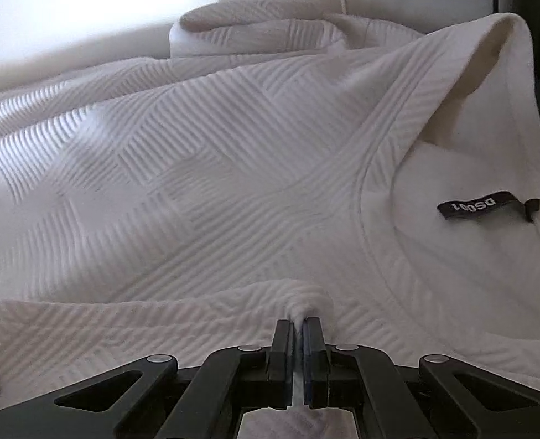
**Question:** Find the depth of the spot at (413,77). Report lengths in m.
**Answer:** Approx. 0.235 meters

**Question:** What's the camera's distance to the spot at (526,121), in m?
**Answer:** Approx. 0.210 meters

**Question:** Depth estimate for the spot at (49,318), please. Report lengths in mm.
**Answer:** Approx. 165 millimeters

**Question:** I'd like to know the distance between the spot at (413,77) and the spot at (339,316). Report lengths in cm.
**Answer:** Approx. 15.4 centimeters

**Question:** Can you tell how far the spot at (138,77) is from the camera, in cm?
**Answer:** Approx. 38.1 centimeters

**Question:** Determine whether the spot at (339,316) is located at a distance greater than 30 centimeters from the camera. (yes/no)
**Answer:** No

